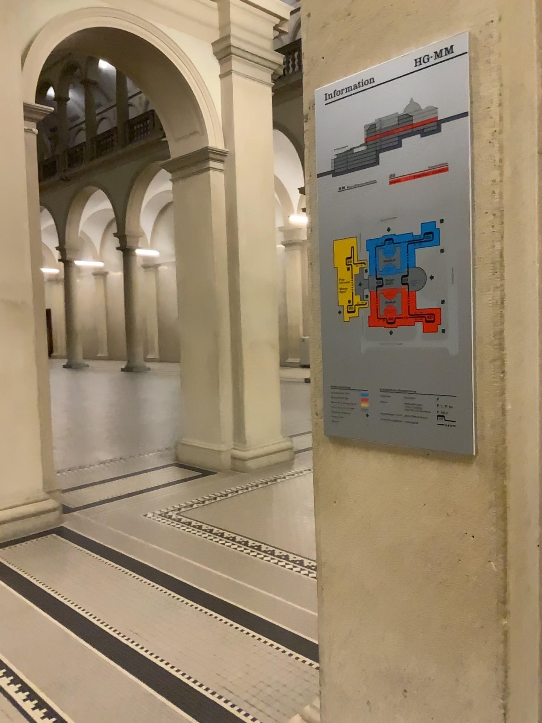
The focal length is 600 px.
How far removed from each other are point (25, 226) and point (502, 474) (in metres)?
4.10

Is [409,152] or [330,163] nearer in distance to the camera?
[409,152]

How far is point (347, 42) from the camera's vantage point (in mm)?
1499

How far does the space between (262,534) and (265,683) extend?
1.72 meters

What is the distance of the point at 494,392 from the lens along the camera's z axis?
1.28 metres

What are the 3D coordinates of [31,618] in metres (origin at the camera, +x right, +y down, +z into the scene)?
(-1.23, 1.36, 3.10)

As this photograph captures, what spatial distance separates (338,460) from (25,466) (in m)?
3.57

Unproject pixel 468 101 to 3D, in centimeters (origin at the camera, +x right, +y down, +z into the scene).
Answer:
(42, -53, 127)

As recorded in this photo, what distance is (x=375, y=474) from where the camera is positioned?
1.51m

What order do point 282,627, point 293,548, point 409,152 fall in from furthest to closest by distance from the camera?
point 293,548
point 282,627
point 409,152

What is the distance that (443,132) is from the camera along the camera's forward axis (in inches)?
51.8

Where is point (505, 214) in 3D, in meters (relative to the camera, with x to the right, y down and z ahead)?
(0.49, -0.29, 1.25)

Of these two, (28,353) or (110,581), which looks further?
(28,353)

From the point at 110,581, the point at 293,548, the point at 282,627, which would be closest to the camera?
the point at 282,627

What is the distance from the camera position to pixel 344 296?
1.53m

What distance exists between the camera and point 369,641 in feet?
5.09

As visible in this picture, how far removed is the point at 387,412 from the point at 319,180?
626 mm

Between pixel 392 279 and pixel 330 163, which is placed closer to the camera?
pixel 392 279

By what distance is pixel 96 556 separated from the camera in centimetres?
387

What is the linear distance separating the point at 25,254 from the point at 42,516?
1950 mm

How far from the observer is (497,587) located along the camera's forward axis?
4.30ft

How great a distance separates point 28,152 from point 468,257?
13.2 feet

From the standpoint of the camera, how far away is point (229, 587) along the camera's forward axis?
335 centimetres
